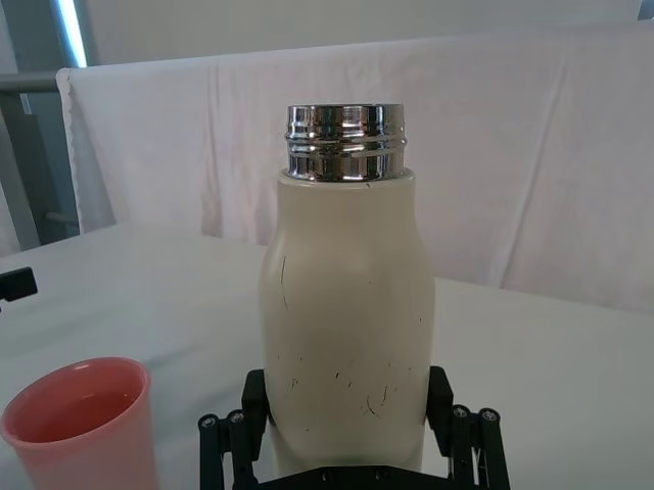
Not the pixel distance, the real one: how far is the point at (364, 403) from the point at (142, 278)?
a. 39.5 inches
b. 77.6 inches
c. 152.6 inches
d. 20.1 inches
d
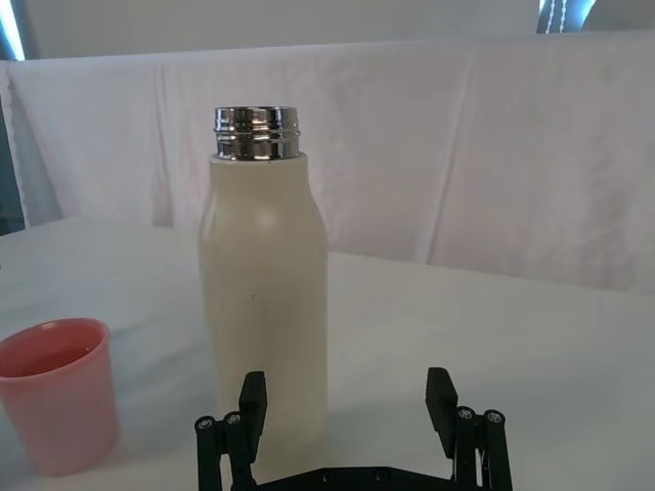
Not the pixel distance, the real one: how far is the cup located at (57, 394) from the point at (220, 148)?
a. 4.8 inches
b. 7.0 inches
b
